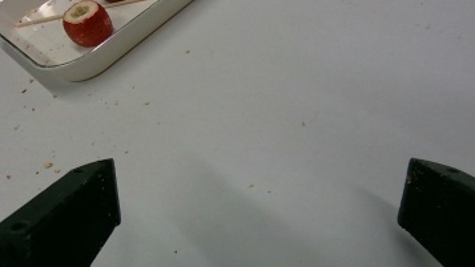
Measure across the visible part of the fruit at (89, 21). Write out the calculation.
Actual size ~ 3.0 cm
Edge pixels: (67, 33), (107, 13)
Size in pixels = sqrt((107 - 67)**2 + (33 - 13)**2) = 45 px
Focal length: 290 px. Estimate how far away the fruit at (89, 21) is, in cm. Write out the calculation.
Distance from the camera = focal length * actual size / size in pixels = 290 * 3.0 / 45 = 19.3 cm
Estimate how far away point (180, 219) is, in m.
0.120
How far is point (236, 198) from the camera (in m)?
0.120
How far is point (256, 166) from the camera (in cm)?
12.6
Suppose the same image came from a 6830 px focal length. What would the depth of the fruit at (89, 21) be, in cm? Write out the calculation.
Distance from the camera = focal length * actual size / size in pixels = 6830 * 3.0 / 45 = 455.3 cm
